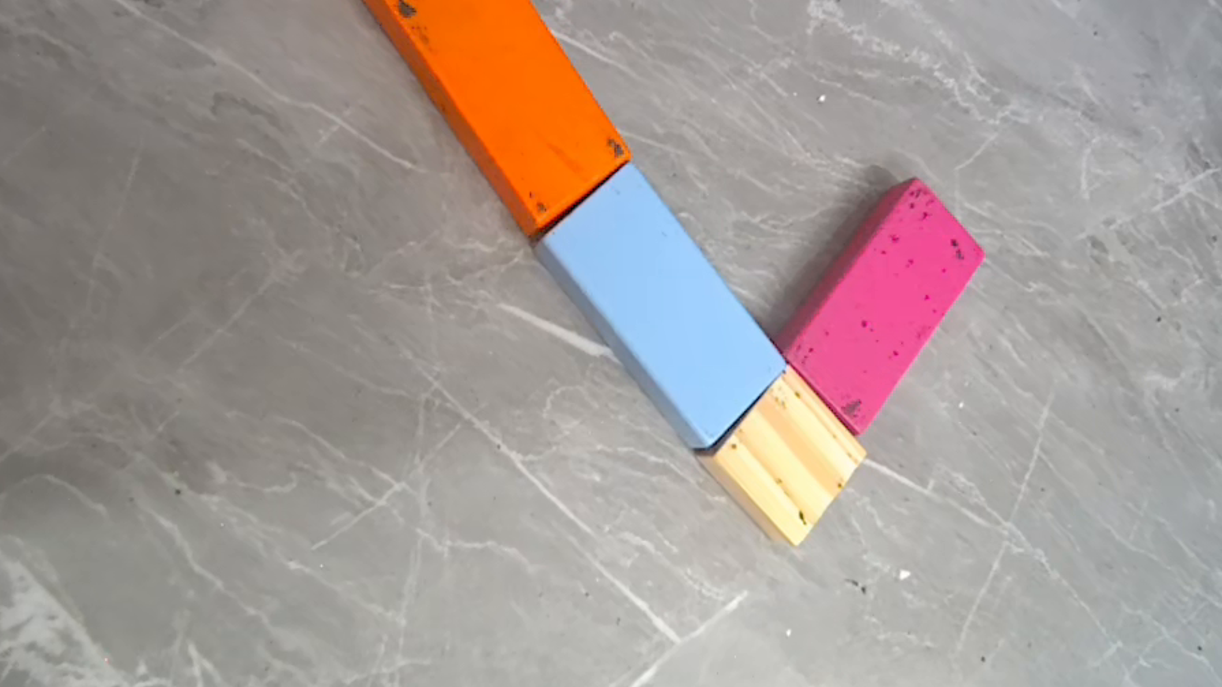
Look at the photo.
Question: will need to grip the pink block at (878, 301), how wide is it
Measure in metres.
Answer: 0.032

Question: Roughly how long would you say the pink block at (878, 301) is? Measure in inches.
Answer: 2.3

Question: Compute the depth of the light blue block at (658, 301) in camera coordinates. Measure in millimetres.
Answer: 214

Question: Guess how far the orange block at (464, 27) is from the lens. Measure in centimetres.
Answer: 20.7

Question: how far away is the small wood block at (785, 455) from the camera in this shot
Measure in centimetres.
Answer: 22.1

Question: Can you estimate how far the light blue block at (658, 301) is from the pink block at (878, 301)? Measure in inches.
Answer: 2.3

